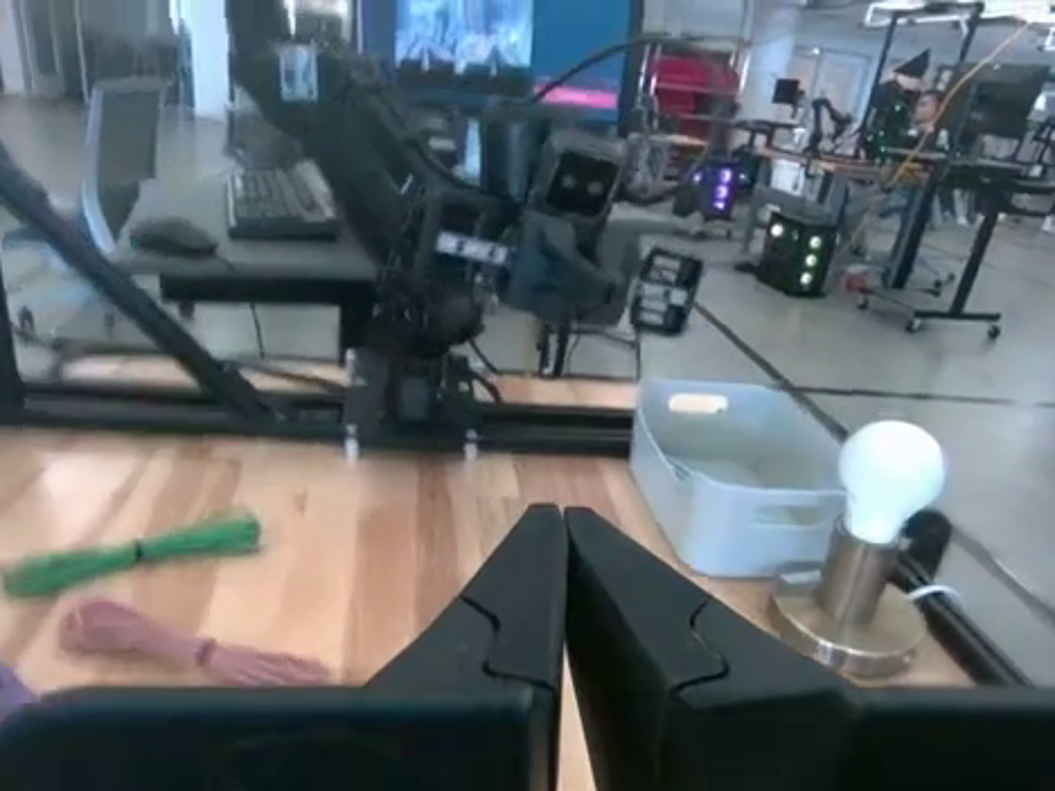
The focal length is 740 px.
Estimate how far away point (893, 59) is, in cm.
460.1
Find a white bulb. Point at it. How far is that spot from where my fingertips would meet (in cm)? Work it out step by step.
Where the fingertips would meet: pixel (564, 535), depth: about 10.9 cm
White bulb: pixel (889, 463), depth: about 44.2 cm
Forward = object depth - fingertip depth = 44.2 - 10.9 = 33.3 cm
Right of the fingertips: about 22.9 cm
Down from the fingertips: about 1.4 cm
Total distance = sqrt(forward^2 + right^2 + down^2) = sqrt(33.3^2 + 22.9^2 + 1.4^2) = 40.4 cm
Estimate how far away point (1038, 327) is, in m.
4.886
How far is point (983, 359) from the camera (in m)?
4.207
